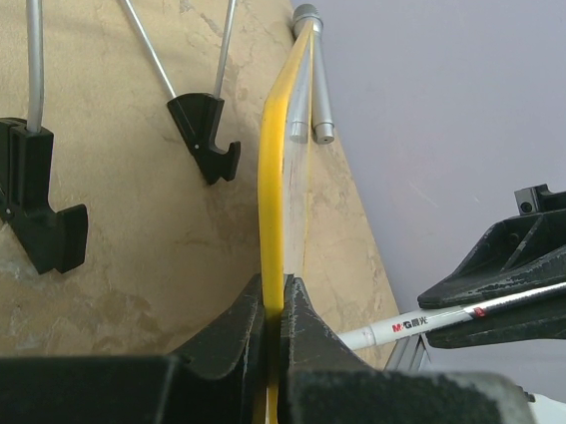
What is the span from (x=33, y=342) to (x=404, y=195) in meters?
0.580

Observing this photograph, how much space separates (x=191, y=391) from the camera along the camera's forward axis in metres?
0.043

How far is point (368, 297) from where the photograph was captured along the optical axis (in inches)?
21.39

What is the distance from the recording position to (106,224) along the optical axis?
22.5 cm

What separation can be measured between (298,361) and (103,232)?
17.8 cm

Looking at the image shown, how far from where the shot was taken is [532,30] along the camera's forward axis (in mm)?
550

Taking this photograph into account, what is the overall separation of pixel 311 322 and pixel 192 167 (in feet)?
0.741

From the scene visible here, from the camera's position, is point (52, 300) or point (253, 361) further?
point (52, 300)

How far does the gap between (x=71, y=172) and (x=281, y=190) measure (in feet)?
0.556

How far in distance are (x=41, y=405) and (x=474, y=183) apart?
0.661 meters

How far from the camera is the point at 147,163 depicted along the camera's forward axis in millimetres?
267

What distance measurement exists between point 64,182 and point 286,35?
46.7 cm

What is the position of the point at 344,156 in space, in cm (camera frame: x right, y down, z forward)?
(10.3, -9.2, 64.6)

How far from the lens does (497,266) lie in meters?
0.179

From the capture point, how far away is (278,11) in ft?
1.938

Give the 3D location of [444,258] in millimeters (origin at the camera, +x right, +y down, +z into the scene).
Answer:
(270, 78, 636)

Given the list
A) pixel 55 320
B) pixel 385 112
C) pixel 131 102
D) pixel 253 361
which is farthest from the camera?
pixel 385 112

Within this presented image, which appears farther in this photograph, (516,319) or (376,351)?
(376,351)

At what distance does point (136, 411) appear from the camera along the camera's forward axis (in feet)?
0.114

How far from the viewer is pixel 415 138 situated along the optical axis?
63.4 cm

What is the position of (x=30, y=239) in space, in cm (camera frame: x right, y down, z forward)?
(-11.4, 1.3, 17.8)

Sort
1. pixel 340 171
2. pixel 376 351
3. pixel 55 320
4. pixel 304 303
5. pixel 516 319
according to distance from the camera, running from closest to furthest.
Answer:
pixel 304 303 < pixel 516 319 < pixel 55 320 < pixel 376 351 < pixel 340 171

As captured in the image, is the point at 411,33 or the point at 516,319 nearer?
the point at 516,319
